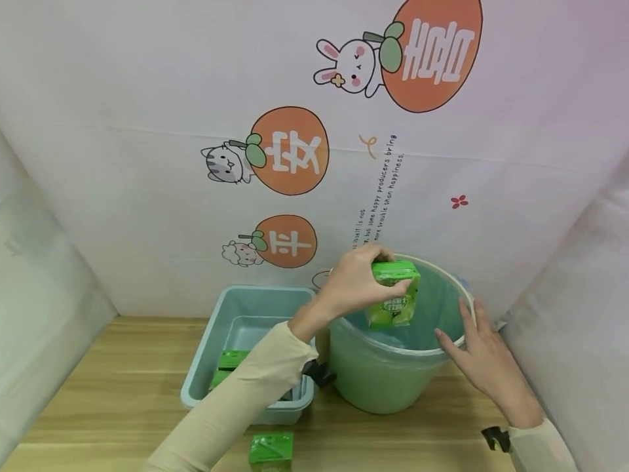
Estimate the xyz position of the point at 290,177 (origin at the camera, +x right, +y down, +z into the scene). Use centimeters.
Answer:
(-3.9, -10.9, 52.5)

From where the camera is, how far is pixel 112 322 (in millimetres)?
811

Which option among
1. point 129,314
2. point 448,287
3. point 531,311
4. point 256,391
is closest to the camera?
point 256,391

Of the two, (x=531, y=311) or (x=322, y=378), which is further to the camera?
(x=531, y=311)

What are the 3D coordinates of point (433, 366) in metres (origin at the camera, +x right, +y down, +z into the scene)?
(0.178, 0.217, 0.454)

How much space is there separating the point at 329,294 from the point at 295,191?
0.788ft

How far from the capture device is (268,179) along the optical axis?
0.53 metres

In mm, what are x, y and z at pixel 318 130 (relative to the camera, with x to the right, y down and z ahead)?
(6, -176, 469)

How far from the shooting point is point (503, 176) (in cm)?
53.3

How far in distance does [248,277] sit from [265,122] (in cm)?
38.7

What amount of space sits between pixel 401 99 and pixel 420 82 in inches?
1.32

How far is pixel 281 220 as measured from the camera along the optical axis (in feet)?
1.95

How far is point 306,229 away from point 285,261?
0.11 m

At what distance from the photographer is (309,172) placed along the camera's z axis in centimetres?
51.7

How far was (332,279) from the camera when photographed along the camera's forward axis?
15.60 inches

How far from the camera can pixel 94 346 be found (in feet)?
2.42

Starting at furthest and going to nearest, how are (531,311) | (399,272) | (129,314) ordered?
1. (129,314)
2. (531,311)
3. (399,272)

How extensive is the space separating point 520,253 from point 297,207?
1.601ft

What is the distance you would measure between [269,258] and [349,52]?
0.44 m

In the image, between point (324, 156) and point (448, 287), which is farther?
point (448, 287)

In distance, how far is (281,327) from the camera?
383mm

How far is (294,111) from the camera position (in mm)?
455

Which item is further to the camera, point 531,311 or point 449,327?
point 531,311
